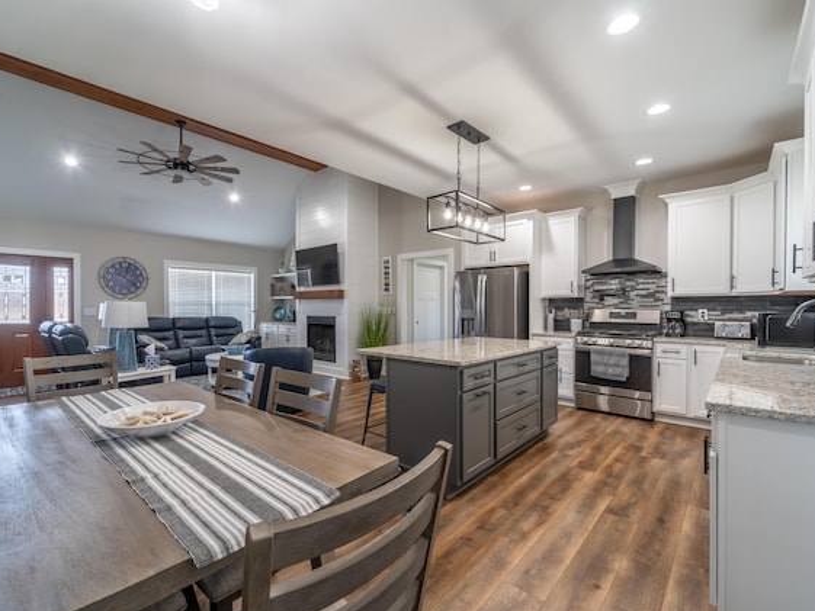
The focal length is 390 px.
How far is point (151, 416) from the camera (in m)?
1.40
